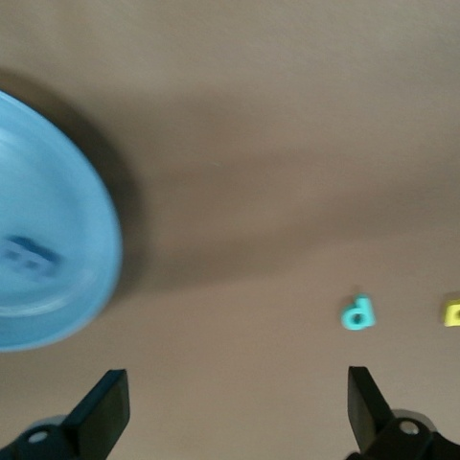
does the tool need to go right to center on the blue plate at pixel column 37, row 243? No
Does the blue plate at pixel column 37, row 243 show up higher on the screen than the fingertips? Yes
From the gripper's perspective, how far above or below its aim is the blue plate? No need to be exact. Up by 5 cm
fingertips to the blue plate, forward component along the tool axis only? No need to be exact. 11 cm
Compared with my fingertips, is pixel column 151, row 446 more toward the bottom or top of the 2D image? Bottom
